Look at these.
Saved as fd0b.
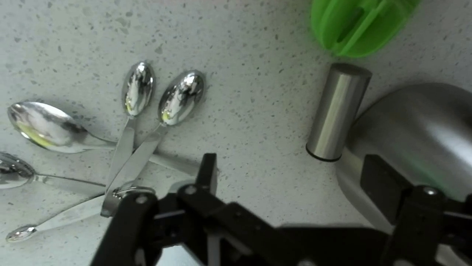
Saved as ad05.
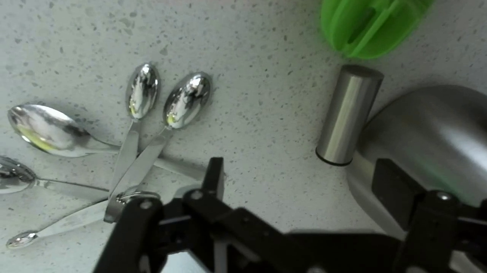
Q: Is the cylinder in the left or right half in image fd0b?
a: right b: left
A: a
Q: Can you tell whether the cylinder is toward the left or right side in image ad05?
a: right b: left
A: a
